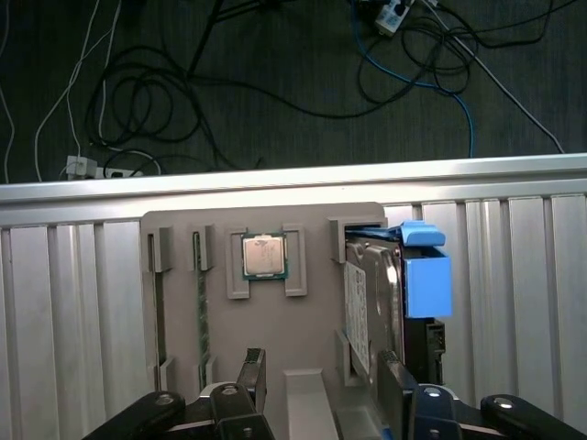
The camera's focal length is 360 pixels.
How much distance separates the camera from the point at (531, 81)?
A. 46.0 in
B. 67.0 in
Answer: A
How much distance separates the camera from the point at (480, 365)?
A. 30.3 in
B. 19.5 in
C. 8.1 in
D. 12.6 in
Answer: D
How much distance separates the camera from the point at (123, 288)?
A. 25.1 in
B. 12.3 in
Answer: B
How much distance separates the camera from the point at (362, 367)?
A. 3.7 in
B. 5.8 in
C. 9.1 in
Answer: C
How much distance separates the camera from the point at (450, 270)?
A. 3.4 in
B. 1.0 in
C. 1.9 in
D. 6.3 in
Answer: D
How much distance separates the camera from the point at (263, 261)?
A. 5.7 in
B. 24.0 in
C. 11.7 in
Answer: C
